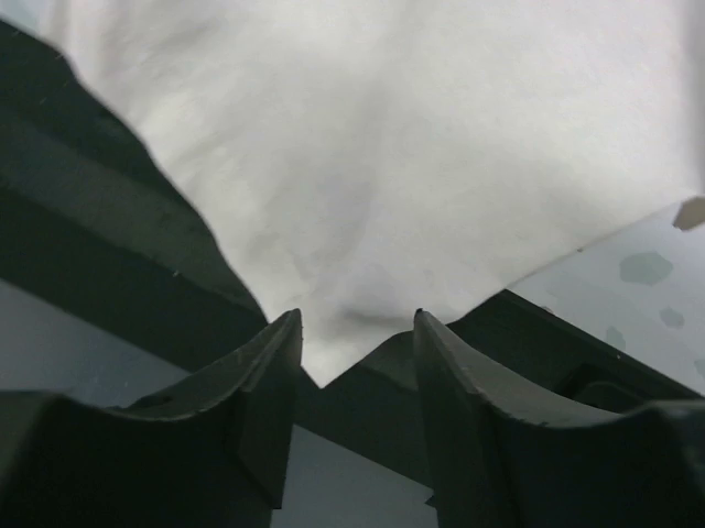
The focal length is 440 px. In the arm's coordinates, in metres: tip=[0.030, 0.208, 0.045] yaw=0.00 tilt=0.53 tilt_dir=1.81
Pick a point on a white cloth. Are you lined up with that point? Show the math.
White cloth: pixel (388, 158)
Going straight down, the gripper lands at: (370, 282)
Offset right in the picture ~ 0.007 m
Offset up in the picture ~ 0.051 m
Picture right, in the arm's axes = (cos(yaw), sin(yaw)) = (cos(0.00), sin(0.00)) = (1.000, 0.000)
Picture up, in the arm's axes = (-sin(yaw), cos(yaw)) = (0.000, 1.000)
Move = offset right * picture right + offset up * picture up = 0.007 * (1.000, 0.000) + 0.051 * (0.000, 1.000) = (0.007, 0.051) m
Target = tip + move = (0.030, 0.208) + (0.007, 0.051) = (0.037, 0.259) m
Distance to move = sqrt(0.007**2 + 0.051**2) = 0.051 m
Lined up (within 0.02 m)? 0.051 >= 0.02, so no
